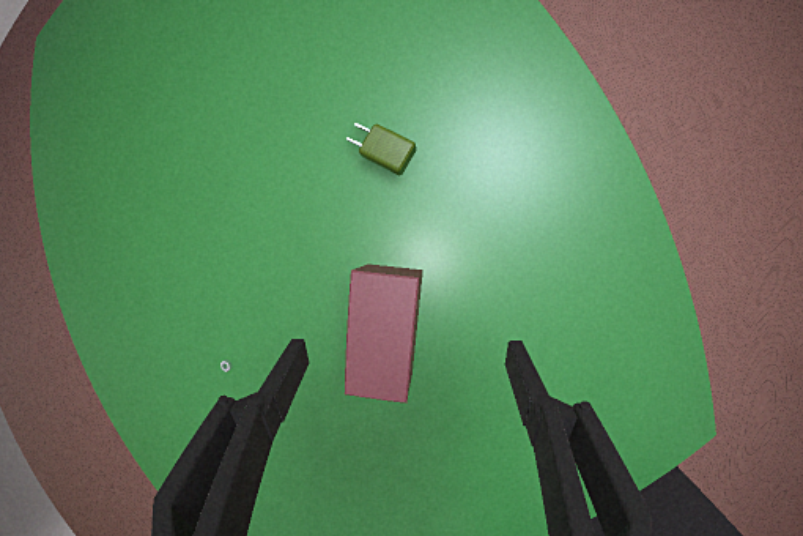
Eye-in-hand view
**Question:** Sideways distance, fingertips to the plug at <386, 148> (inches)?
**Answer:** Around 0.7 inches to the left.

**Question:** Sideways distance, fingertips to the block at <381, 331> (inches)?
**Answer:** Around 0.7 inches to the left.

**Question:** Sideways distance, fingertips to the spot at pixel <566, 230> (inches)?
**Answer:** Around 4.8 inches to the right.

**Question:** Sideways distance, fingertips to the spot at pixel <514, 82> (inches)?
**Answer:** Around 3.3 inches to the right.

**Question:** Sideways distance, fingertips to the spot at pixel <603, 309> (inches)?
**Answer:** Around 6.3 inches to the right.

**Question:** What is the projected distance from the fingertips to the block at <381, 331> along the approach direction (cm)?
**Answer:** Something like 4.1 centimetres.

